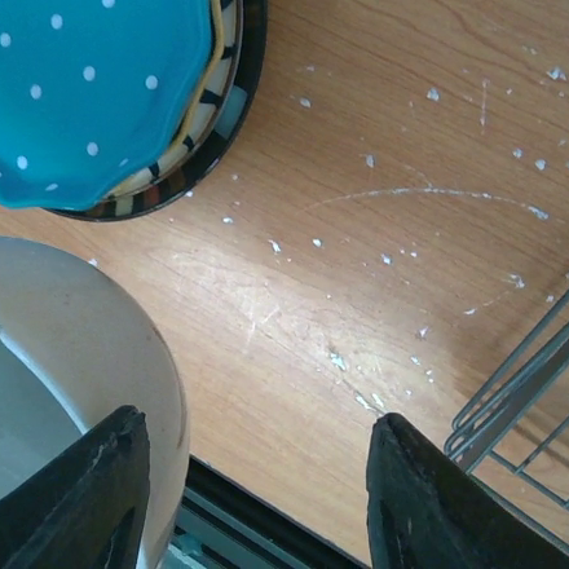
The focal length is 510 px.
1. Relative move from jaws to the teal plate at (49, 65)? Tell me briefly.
11.3 cm left, 3.9 cm up and 21.2 cm forward in the hand's frame.
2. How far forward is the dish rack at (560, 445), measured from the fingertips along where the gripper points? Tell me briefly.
13.5 cm.
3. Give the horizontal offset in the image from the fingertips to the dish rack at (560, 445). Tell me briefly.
17.1 cm right, more or less.
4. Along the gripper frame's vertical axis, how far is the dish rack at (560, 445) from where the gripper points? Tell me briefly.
15.4 cm down.
